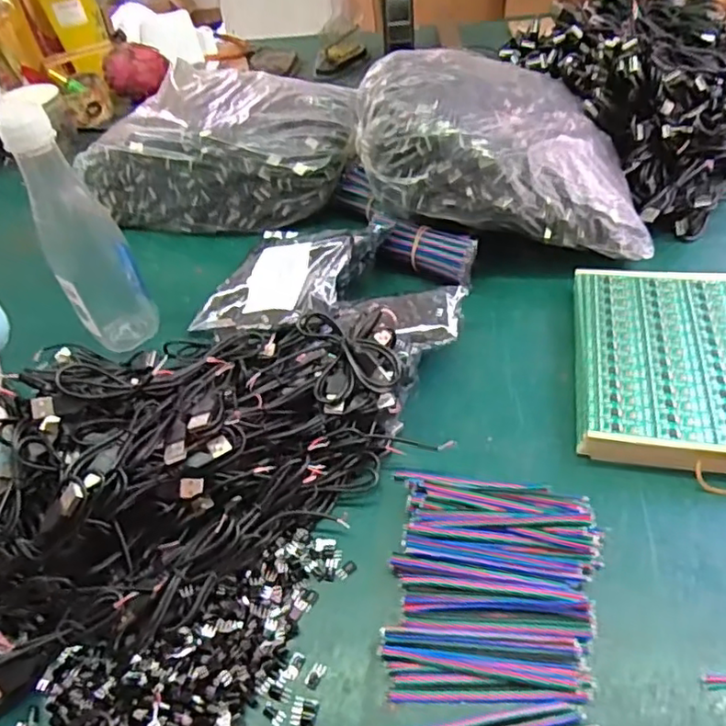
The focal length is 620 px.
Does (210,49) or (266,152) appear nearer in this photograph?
(266,152)

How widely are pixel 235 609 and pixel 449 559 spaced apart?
0.121 metres

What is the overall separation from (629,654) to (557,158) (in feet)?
1.170

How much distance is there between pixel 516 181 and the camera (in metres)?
0.480

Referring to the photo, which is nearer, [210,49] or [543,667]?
[543,667]

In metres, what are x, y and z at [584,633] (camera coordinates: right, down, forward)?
(0.112, 0.137, 0.313)

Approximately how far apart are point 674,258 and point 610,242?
0.061 metres

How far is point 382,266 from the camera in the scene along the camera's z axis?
22.25 inches

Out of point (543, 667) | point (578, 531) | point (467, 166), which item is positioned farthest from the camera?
point (467, 166)

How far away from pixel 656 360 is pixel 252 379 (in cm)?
27.0

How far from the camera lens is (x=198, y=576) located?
0.345m

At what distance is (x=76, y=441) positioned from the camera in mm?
377

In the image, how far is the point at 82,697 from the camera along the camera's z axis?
0.315 metres

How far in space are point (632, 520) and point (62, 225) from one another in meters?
0.430

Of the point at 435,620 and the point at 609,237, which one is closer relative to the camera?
the point at 435,620

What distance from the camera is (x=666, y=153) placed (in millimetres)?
546

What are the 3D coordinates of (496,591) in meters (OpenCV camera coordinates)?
(0.072, 0.124, 0.334)

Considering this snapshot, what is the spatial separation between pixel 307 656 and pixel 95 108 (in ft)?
2.624

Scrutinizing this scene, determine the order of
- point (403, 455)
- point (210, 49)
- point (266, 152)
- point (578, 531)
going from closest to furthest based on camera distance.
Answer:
point (578, 531) < point (403, 455) < point (266, 152) < point (210, 49)

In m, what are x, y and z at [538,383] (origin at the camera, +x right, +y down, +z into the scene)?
(0.125, 0.015, 0.439)

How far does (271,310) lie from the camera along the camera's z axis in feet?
1.655

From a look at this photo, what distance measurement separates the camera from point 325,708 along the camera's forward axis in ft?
1.000

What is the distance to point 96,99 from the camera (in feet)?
2.788
